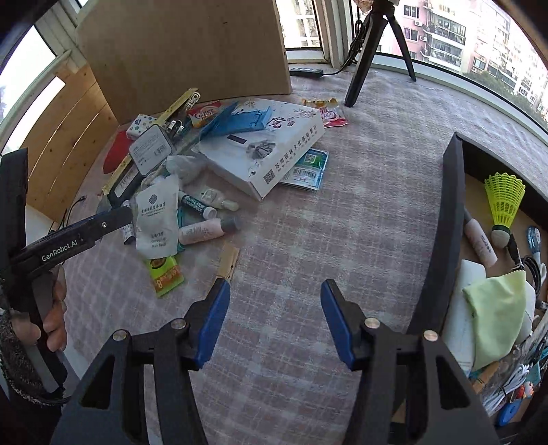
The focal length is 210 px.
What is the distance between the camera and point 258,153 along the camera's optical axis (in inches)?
7.78

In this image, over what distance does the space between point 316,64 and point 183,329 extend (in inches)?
18.36

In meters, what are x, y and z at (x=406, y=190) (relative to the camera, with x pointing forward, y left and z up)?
(0.194, -0.143, 0.041)

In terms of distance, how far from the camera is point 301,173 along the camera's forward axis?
0.732 ft

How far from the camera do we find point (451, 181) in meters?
0.156

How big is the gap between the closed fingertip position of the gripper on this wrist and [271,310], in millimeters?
67

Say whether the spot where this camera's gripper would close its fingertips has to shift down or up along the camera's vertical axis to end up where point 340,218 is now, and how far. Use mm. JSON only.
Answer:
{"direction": "up", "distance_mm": 46}

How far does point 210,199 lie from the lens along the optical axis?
23.9 cm

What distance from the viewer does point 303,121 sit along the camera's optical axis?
0.201 metres

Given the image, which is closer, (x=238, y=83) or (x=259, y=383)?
(x=259, y=383)

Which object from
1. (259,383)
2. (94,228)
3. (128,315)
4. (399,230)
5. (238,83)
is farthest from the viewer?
(238,83)

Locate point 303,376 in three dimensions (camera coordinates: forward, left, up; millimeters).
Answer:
(153, -25, -131)

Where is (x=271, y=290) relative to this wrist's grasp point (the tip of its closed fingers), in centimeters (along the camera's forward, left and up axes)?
(6.2, 0.4, -2.1)

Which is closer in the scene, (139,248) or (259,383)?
(259,383)

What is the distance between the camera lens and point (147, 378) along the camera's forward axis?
0.579 feet

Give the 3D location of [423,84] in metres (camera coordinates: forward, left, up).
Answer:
(0.254, -0.286, 0.276)

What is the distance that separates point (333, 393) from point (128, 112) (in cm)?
71.2

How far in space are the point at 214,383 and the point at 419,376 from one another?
0.630 ft

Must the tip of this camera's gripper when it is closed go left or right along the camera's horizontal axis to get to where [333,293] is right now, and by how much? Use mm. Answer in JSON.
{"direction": "right", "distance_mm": 29}

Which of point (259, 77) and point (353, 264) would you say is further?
point (259, 77)

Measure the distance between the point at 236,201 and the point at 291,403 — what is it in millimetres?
220

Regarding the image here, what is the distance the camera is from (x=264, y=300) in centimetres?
18.8

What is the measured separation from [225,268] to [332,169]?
0.513 ft

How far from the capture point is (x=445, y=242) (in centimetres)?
13.8

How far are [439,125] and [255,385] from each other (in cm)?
40.6

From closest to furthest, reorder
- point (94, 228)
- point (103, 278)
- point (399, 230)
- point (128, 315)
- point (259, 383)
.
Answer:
point (94, 228)
point (259, 383)
point (399, 230)
point (128, 315)
point (103, 278)

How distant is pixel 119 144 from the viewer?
316 mm
